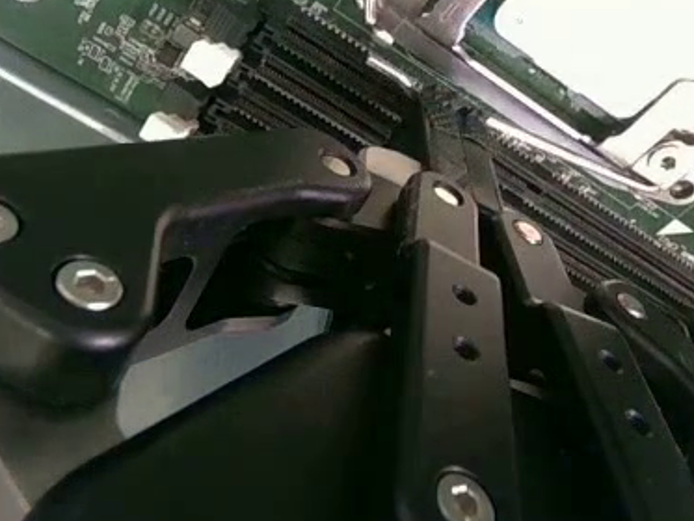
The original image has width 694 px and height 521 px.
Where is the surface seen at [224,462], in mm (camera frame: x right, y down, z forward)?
(-11, 17, 67)

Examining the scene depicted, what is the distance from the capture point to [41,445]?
6.9 centimetres

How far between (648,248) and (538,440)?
110mm

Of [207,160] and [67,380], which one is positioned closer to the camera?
[67,380]

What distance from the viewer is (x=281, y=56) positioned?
0.15 metres

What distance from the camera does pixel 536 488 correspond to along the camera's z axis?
3.09 inches

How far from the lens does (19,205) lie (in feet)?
0.25

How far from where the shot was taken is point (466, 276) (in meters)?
0.10

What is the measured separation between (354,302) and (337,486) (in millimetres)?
45

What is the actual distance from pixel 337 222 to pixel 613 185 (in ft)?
0.29

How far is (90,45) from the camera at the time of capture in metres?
0.16

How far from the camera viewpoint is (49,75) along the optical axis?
16.7 centimetres

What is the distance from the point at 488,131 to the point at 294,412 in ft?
0.34

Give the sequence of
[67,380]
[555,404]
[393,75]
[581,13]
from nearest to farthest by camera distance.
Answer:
[67,380], [555,404], [581,13], [393,75]

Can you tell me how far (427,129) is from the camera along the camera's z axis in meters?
0.14

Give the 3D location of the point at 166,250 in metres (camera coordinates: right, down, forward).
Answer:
(-0.020, -0.001, 0.086)

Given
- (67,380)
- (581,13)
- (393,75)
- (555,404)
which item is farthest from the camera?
(393,75)

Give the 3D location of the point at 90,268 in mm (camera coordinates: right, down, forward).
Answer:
(-25, 1, 74)

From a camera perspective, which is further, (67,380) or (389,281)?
(389,281)

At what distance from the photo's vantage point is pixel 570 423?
0.09 meters

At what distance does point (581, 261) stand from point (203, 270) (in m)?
0.12

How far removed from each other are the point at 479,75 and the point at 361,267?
0.06 meters

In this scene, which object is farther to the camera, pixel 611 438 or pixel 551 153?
pixel 551 153
